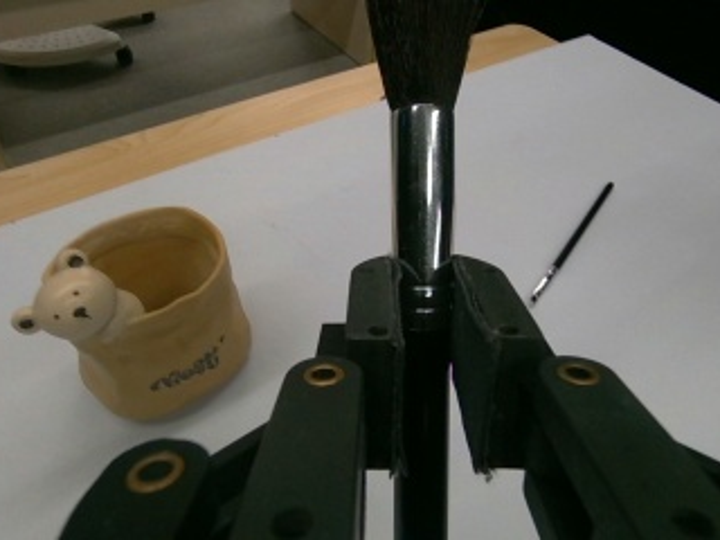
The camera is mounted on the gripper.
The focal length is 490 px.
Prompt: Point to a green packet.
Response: I don't see a green packet.

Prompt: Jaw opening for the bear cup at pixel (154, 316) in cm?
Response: 9.9 centimeters

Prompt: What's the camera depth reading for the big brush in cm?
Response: 8.6 centimeters

